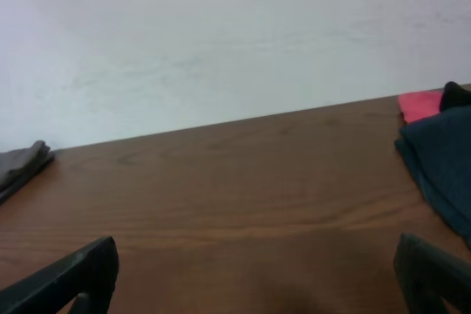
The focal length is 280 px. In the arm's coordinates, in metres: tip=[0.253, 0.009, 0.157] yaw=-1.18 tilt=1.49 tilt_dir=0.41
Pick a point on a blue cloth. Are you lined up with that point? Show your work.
Blue cloth: at (467, 148)
Spot straight below the gripper: below the image
Gap right in the image ≈ 0.222 m
Gap up in the image ≈ 0.223 m
Image right, in the arm's axes = (cos(yaw), sin(yaw)) = (cos(-1.18), sin(-1.18)) = (0.381, -0.925)
Image up, in the arm's axes = (-sin(yaw), cos(yaw)) = (0.925, 0.381)
Move = gap right × image right + gap up × image up = 0.222 × (0.381, -0.925) + 0.223 × (0.925, 0.381) = (0.291, -0.120) m
Goal = tip + move = (0.253, 0.009) + (0.291, -0.120) = (0.544, -0.111) m
Distance to move = √(0.291² + (-0.120)²) = 0.315 m
Lined up (within 0.02 m)? 0.315 ≥ 0.02, so no
